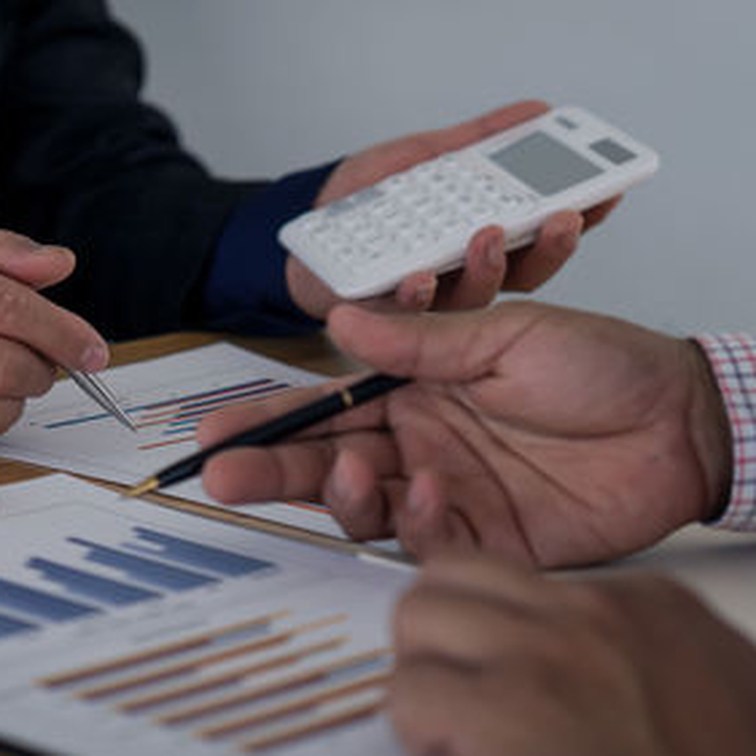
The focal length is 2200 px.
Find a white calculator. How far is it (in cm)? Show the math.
Location: (466, 200)
Endpoints: (299, 259), (636, 141)
Size in the image = √((636 - 299)² + (259 - 141)²) = 357 px
Physical size ≈ 16.2 cm
Distance = focal length · physical size / size in the image = 2200 · 16.2 / 357 = 99.8 cm
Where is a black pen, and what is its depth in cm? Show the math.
Location: (275, 429)
Endpoints: (127, 493), (410, 380)
Size in the image = √((410 - 127)² + (493 - 380)²) = 305 px
Physical size ≈ 10.5 cm
Distance = focal length · physical size / size in the image = 2200 · 10.5 / 305 = 75.7 cm
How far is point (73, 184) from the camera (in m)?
1.246
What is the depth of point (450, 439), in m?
0.783
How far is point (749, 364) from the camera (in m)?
0.787
